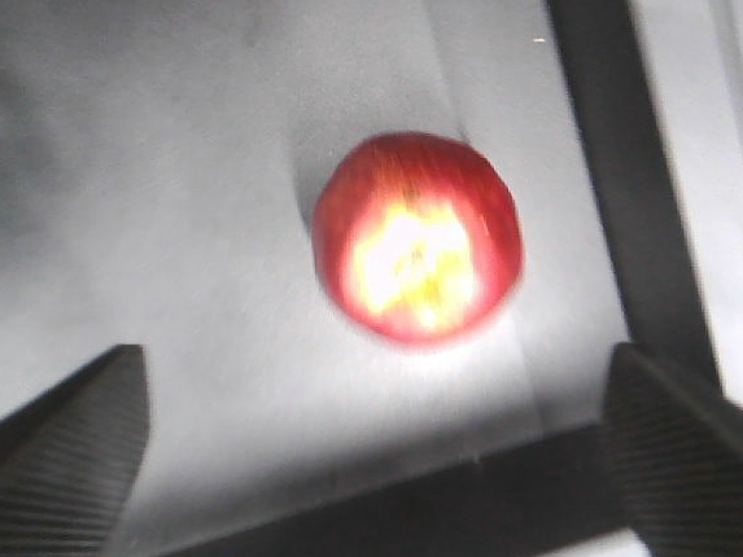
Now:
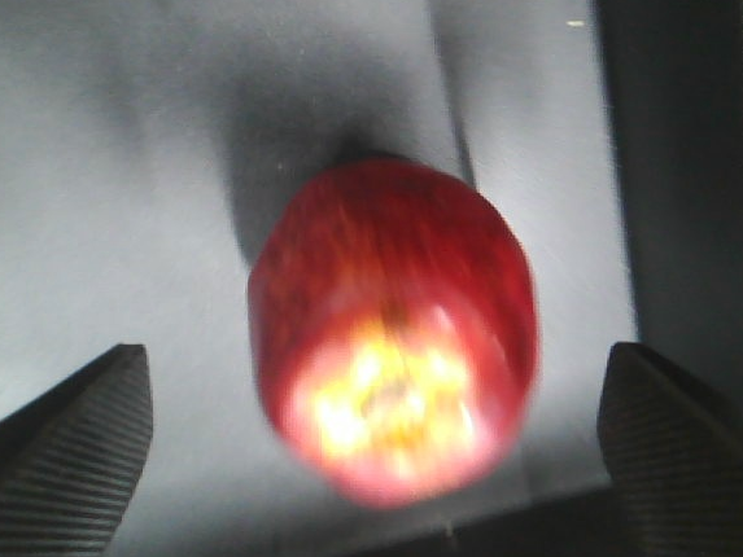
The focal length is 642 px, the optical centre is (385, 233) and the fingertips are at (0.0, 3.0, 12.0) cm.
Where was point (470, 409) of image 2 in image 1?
[468, 267]
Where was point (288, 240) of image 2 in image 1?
[341, 175]
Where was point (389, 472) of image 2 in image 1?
[415, 321]
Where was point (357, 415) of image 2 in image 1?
[391, 273]
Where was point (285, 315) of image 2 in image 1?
[341, 210]
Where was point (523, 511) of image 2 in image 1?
[537, 442]
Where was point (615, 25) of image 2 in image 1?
[566, 38]
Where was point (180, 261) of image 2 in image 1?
[257, 228]
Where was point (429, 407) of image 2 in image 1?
[440, 265]
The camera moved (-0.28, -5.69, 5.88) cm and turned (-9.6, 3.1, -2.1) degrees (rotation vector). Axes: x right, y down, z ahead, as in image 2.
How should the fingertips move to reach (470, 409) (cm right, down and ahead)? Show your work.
In image 1: (468, 267)
Lens distortion: small
With the camera's turn undone = (468, 267) rotated by (9.6, -3.1, 2.1) degrees = (434, 162)
Parallax in y = 162 - 409 = -247 px
Pixels from centre = 162 - 233 = -71 px
Depth = (focal length × move down - pixels from centre × move ahead) / parallax = (642 × (-5.69) - (-71) × 5.88) / (-247) = (-3652.98 - (-417.48)) / (-247) = -3235.5 / (-247) = 13.1 cm
Right of the camera = (x - centre x) × depth / focal length = (470 - 385) × 13.1 / 642 = 1.7 cm
Down from the camera = (y - centre y) × depth / focal length = (409 - 233) × 13.1 / 642 = 3.6 cm
From the fingertips = (right, down, depth) - fingertips = (1.7, 3.6, 13.1) - (0.0, 3.0, 12.0) = (1.7, 0.6, 1.1) cm
Between the fingers? maybe
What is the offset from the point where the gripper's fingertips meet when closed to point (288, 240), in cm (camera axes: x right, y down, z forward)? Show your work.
In image 1: (341, 175)
Lens distortion: small
With the camera's turn undone = (341, 175) rotated by (9.6, -3.1, 2.1) degrees = (308, 61)
Parallax in y = 61 - 240 = -179 px
Pixels from centre = 61 - 233 = -172 px
Depth = (focal length × move down - pixels from centre × move ahead) / parallax = (642 × (-5.69) - (-172) × 5.88) / (-179) = (-3652.98 - (-1011.36)) / (-179) = -2641.62 / (-179) = 14.8 cm
Right of the camera = (x - centre x) × depth / focal length = (288 - 385) × 14.8 / 642 = -2.2 cm
Down from the camera = (y - centre y) × depth / focal length = (240 - 233) × 14.8 / 642 = 0.2 cm
From the fingertips = (right, down, depth) - fingertips = (-2.2, 0.2, 14.8) - (0.0, 3.0, 12.0) = (-2.2, -2.8, 2.8) cm
Between the fingers? no
